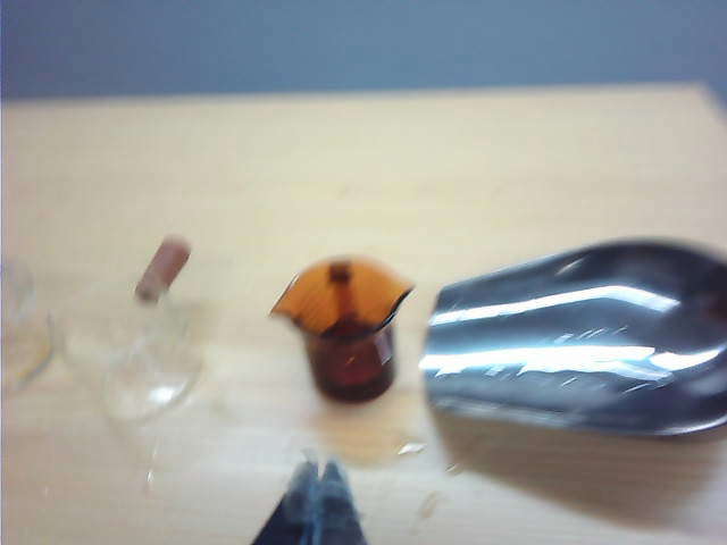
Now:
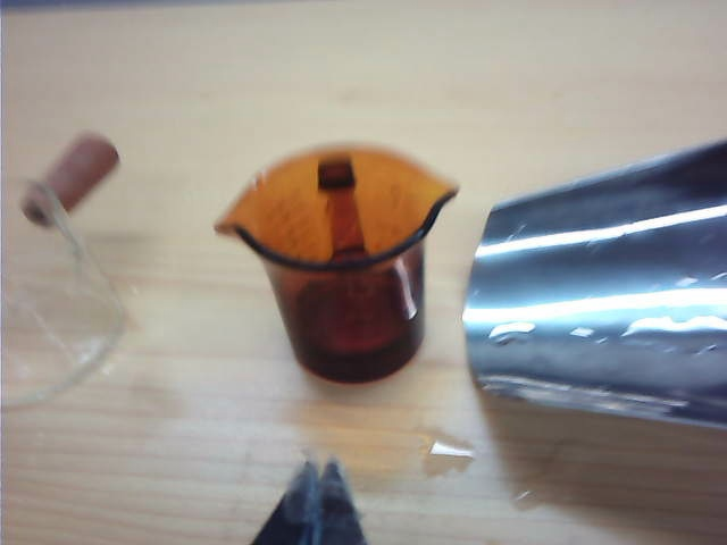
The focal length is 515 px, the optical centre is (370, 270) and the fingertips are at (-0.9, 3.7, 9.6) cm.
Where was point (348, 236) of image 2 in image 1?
[346, 314]
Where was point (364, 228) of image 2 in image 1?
[356, 306]
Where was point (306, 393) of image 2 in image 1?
[323, 409]
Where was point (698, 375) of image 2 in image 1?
[561, 397]
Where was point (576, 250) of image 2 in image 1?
[492, 320]
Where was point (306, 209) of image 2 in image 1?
[321, 297]
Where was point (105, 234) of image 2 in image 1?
[182, 302]
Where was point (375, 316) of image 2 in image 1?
[364, 363]
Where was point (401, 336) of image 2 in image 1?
[381, 374]
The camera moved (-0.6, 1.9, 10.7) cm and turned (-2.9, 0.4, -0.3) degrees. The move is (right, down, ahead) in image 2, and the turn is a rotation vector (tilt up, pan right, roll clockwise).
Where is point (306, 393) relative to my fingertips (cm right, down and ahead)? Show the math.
Same point in image 1: (323, 409)
Lens distortion: small, but there's too little parallax to triangulate reliably
Depth ≈ 17.4 cm
Right of the camera = (x - centre x) × depth / focal length = (306 - 370) × 17.4 / 515 = -2.2 cm
Down from the camera = (y - centre y) × depth / focal length = (393 - 270) × 17.4 / 515 = 4.2 cm
Offset = (right, down, depth) - fingertips = (-2.2, 4.2, 17.4) - (-0.9, 3.7, 9.6) = (-1.3, 0.5, 7.8) cm
Between the fingers? no
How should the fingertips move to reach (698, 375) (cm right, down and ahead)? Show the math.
Same point in image 1: (561, 397)
Lens distortion: small
Corrected for the turn = (561, 397) rotated by (2.9, -0.4, 0.3) degrees = (554, 370)
Parallax in x = 554 - 698 = -144 px
Pixels from centre = 554 - 370 = 184 px
Depth = (focal length × move right - pixels from centre × move ahead) / parallax = (515 × (-0.6) - 184 × 10.7) / (-144) = (-309 - 1968.8) / (-144) = -2277.8 / (-144) = 15.8 cm
Right of the camera = (x - centre x) × depth / focal length = (698 - 370) × 15.8 / 515 = 10.1 cm
Down from the camera = (y - centre y) × depth / focal length = (375 - 270) × 15.8 / 515 = 3.2 cm
Offset = (right, down, depth) - fingertips = (10.1, 3.2, 15.8) - (-0.9, 3.7, 9.6) = (11.0, -0.5, 6.2) cm
Between the fingers? no
